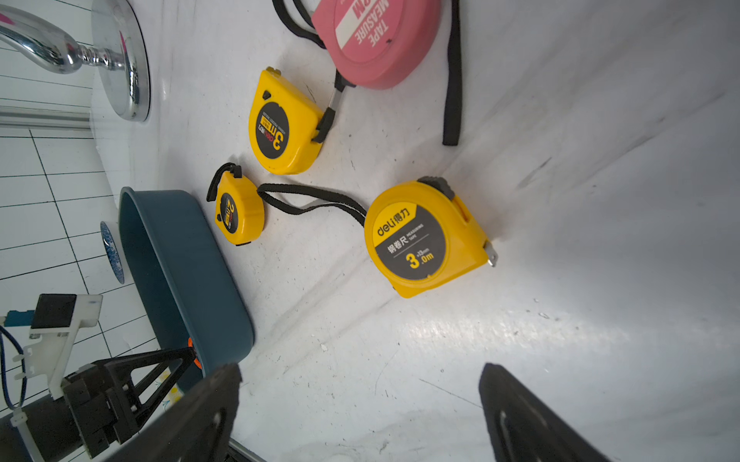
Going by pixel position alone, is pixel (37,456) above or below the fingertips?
below

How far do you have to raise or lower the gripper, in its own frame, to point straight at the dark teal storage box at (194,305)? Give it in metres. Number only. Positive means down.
0.102

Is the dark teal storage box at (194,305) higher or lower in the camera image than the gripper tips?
higher

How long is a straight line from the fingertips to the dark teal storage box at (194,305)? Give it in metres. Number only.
0.255

